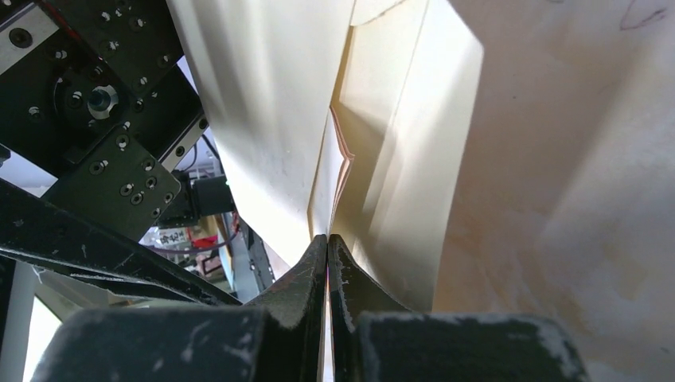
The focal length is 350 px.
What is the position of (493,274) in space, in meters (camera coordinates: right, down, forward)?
(0.048, 0.025, 0.105)

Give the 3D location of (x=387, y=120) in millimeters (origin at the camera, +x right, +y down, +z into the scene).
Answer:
(16, -23, 110)

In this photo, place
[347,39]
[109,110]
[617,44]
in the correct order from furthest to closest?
[109,110] > [347,39] > [617,44]

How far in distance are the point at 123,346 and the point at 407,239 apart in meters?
0.094

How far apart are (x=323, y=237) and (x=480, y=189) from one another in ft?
0.204

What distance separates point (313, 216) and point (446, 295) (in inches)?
2.78

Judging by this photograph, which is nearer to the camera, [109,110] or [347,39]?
[347,39]

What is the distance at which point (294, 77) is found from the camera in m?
0.139

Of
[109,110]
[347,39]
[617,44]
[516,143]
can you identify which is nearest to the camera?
[617,44]

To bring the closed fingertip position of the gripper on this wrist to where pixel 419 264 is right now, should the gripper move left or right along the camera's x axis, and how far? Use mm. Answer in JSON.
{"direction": "right", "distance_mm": 32}

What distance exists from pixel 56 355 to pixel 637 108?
95mm

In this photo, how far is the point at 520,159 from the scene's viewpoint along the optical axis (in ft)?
0.292

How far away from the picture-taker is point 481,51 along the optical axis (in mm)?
88

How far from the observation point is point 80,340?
0.105ft

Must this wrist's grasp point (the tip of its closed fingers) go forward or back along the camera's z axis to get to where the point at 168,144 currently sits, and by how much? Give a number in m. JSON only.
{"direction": "forward", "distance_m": 0.030}

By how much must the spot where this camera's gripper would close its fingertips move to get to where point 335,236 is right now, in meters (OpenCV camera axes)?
(0.003, -0.003, -0.013)

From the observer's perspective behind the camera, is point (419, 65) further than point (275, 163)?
No

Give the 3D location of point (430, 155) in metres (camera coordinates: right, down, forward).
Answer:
(0.027, -0.011, 0.101)

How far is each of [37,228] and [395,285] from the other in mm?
120

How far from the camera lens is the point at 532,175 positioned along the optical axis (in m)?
0.087

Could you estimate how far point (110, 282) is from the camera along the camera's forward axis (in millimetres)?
153

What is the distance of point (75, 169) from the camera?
138mm

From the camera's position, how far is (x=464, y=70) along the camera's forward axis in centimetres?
8.9

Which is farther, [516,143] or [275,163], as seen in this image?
[275,163]

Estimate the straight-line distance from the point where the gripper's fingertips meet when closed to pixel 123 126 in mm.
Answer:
107

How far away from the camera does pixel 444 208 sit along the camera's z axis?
106 mm

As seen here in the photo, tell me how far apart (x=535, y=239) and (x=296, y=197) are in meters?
0.113
